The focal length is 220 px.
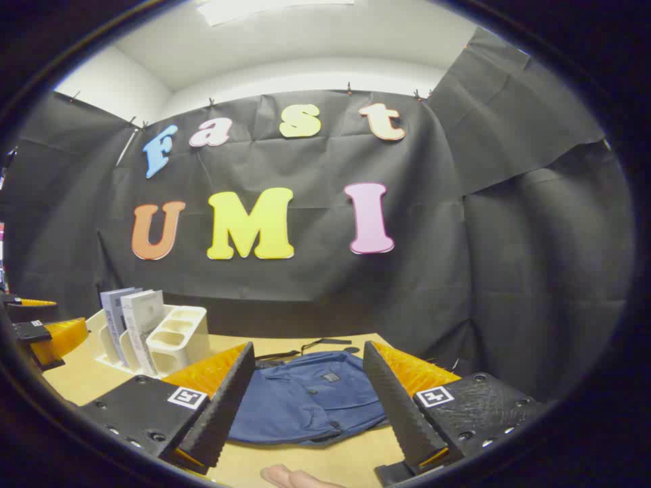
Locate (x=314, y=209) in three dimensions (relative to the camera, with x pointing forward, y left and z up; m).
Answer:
(0.817, 0.039, 0.149)

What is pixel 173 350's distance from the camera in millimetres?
307

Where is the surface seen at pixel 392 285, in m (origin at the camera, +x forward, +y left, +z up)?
(0.779, -0.256, -0.175)

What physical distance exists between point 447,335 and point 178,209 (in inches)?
51.65

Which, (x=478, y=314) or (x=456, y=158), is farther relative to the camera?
(x=456, y=158)

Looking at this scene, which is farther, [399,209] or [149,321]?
[399,209]

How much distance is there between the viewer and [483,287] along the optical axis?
24.22 inches

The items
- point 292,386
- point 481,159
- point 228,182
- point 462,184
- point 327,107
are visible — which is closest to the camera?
point 292,386

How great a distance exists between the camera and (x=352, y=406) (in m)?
0.276

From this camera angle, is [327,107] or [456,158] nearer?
[456,158]

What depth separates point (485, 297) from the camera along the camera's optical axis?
1.970 ft

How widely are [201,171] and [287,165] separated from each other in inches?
16.35

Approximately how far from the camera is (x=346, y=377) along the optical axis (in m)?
0.398

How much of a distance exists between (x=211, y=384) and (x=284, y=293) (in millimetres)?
714

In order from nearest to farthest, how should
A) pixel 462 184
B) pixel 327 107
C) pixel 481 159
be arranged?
1. pixel 481 159
2. pixel 462 184
3. pixel 327 107

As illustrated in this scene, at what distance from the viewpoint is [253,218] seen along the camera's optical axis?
80.5 cm

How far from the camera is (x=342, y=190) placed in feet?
2.714

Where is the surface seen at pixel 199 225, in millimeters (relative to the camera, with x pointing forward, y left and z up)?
(784, 524, 92)

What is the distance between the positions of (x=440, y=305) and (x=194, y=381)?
852mm

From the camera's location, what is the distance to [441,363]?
68.9 cm

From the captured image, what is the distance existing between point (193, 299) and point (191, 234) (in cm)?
30.9

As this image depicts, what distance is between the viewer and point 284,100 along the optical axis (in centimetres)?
90.6

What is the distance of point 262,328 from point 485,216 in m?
0.966
